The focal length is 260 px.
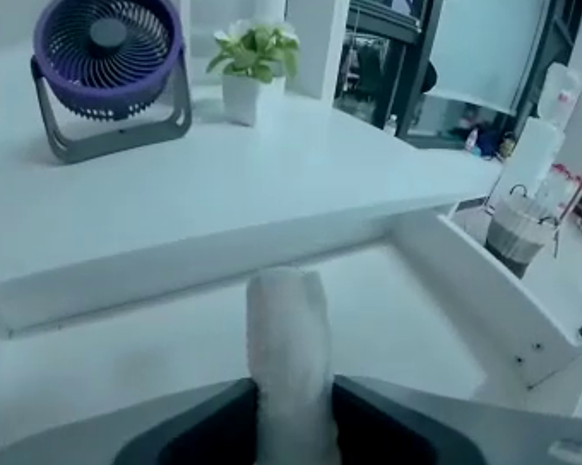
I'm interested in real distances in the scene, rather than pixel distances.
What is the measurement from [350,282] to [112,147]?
33.2 cm

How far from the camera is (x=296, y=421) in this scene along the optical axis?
0.092 metres

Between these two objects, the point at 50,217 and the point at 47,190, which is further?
the point at 47,190

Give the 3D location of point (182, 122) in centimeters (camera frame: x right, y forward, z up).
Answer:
(-13.7, 30.6, 14.3)

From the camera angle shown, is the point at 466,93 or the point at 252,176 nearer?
the point at 252,176

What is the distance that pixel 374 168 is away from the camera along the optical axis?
0.282m

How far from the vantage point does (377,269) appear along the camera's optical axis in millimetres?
336

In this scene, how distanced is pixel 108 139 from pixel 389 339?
16.20 inches

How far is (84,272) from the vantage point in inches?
5.55

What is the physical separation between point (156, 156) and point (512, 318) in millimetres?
430

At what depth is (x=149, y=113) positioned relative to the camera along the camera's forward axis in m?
0.380

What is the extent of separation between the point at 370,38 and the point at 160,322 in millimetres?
1486

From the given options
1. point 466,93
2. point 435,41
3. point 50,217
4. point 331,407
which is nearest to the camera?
point 331,407

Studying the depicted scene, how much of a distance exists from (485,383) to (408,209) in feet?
0.691

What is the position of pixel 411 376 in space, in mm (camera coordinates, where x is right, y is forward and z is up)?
(123, 223, -143)

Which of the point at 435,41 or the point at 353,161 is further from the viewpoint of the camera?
the point at 435,41

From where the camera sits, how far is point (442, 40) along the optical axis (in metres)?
1.217

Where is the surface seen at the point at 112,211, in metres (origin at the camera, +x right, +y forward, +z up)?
(-0.139, 0.178, 0.019)

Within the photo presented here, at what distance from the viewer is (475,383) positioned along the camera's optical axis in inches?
8.55

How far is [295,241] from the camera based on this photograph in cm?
30.9

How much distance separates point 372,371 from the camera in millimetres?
225

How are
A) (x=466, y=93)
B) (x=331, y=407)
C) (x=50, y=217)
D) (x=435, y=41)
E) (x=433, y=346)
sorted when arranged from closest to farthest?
1. (x=331, y=407)
2. (x=50, y=217)
3. (x=433, y=346)
4. (x=435, y=41)
5. (x=466, y=93)

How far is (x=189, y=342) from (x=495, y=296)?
338mm
